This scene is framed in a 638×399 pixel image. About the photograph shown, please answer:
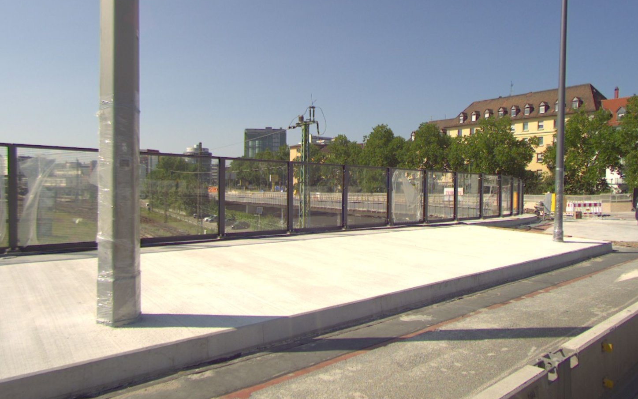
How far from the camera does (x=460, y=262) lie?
7928 mm

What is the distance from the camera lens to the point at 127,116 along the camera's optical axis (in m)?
4.18

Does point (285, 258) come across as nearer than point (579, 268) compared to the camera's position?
Yes

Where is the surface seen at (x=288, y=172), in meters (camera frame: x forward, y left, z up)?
(11.25, 0.80, 0.67)

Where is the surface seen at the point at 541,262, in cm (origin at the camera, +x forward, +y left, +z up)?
(892, -448, -122)

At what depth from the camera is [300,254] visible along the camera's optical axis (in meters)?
8.22

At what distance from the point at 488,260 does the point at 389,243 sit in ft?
7.34

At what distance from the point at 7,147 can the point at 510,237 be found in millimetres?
11511

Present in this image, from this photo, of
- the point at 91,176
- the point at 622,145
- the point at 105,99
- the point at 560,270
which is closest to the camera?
the point at 105,99

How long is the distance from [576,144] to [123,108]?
86.1 m

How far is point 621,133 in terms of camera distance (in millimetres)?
63519

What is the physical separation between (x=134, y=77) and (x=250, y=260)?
3.99 metres

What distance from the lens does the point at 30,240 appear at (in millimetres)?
7581

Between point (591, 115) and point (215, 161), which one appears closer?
point (215, 161)

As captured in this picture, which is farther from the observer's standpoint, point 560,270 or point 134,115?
point 560,270

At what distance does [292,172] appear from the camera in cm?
1133

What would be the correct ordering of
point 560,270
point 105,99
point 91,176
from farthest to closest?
point 560,270, point 91,176, point 105,99

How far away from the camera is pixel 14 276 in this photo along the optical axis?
585cm

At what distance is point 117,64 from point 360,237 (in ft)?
24.8

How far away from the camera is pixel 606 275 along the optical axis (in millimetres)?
8000

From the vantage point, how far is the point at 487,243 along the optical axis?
10.5 meters

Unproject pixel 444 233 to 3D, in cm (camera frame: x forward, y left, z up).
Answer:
(1204, -342, -90)

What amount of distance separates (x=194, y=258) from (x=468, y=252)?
547cm
